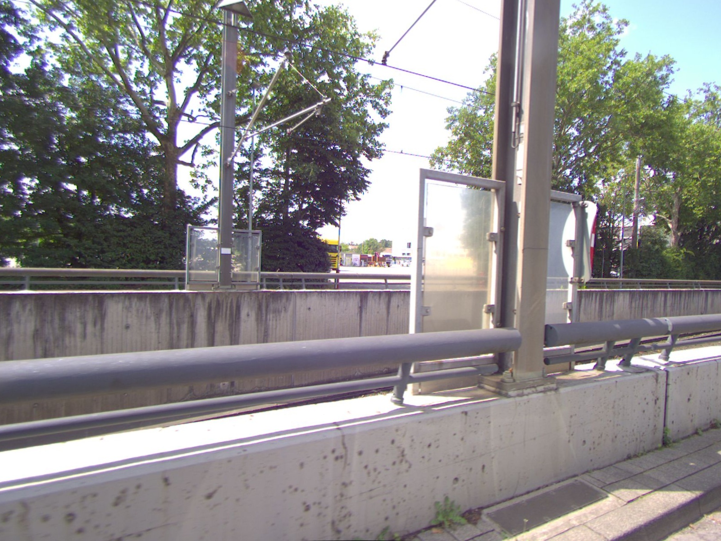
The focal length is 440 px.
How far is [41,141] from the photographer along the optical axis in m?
17.9

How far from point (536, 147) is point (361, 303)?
8664mm

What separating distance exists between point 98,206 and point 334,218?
10.3m

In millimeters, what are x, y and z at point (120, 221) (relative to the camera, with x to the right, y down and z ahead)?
(-9615, -1883, 17796)

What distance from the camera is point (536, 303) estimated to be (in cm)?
283

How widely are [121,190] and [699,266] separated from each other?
50.6 m

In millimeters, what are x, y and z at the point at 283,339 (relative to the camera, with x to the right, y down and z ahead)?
(-1770, 1525, 10192)

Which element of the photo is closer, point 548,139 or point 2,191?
point 548,139

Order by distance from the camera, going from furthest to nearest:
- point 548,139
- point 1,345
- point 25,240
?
point 25,240 > point 1,345 > point 548,139

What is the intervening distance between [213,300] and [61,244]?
11.3 m

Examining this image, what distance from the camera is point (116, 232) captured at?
696 inches

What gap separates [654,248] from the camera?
38554 millimetres

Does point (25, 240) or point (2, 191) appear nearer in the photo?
point (25, 240)

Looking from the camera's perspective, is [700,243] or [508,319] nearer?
[508,319]

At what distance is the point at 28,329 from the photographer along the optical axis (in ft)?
25.4

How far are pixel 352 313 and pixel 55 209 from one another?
44.0ft

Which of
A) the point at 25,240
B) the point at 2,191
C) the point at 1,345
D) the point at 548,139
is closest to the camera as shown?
the point at 548,139

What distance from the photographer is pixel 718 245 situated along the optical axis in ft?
146

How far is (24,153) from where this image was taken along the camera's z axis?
17584mm

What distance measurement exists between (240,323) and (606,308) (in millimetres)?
14144

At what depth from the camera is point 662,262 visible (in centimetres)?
3920

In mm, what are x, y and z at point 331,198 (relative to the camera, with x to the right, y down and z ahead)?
(-1424, -3446, 22021)

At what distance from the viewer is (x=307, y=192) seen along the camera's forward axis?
22.0 metres
